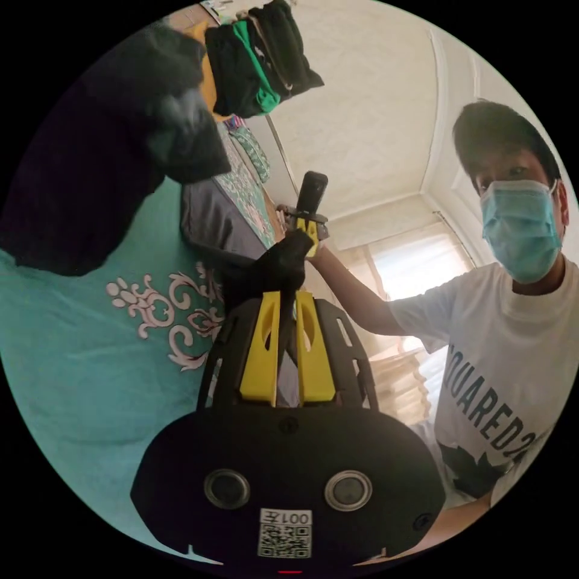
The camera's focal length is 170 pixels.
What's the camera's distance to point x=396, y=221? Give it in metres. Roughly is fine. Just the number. 2.5
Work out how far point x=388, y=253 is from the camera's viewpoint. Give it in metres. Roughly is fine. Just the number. 2.5
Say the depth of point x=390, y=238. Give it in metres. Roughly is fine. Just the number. 2.5
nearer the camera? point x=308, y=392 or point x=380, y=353 point x=308, y=392
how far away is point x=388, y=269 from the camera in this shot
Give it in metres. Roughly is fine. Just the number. 2.4
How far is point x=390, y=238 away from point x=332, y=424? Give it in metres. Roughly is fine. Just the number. 3.1
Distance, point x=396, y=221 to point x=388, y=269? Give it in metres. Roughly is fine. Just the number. 0.9
